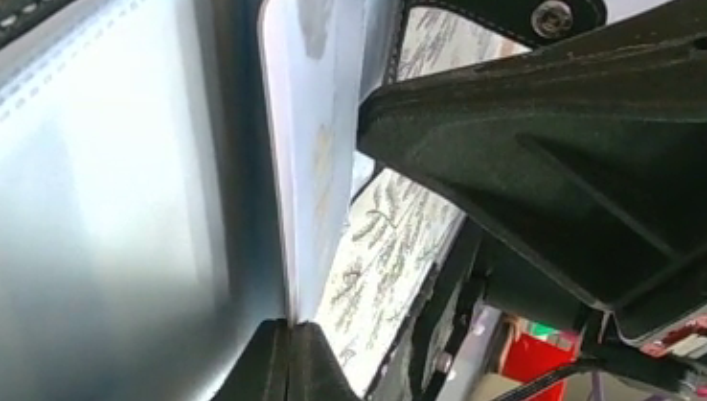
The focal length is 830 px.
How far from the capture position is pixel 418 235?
13.20 inches

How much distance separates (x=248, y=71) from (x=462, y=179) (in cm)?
7.9

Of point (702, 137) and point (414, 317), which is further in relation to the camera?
point (414, 317)

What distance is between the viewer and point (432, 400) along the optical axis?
41.0 cm

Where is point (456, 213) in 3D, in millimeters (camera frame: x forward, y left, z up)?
(413, -51, -7)

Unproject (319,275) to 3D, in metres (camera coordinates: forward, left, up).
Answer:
(0.166, 0.007, -0.015)

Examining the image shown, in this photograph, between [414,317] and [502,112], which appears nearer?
[502,112]

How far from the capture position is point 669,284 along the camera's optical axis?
7.81 inches

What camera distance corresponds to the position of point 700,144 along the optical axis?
18.5 cm

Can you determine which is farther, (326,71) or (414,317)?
(414,317)

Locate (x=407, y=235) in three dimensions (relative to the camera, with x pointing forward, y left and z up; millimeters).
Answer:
(313, -20, -13)

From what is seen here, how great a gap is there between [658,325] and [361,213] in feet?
0.28

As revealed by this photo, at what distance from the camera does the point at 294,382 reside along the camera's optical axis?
110 millimetres

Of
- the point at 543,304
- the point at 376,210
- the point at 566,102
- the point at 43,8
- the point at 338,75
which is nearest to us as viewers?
the point at 43,8

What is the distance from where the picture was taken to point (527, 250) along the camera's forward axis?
203mm

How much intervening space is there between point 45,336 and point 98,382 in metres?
0.02

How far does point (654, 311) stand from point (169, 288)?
0.420 ft

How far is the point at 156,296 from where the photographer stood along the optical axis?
0.12 metres

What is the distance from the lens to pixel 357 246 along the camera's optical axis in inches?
9.80

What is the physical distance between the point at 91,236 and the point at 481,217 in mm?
120

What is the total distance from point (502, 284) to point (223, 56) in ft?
1.14

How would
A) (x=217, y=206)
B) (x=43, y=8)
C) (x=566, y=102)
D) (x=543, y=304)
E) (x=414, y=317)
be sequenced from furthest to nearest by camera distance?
(x=543, y=304), (x=414, y=317), (x=566, y=102), (x=217, y=206), (x=43, y=8)

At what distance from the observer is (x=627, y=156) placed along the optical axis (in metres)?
0.19
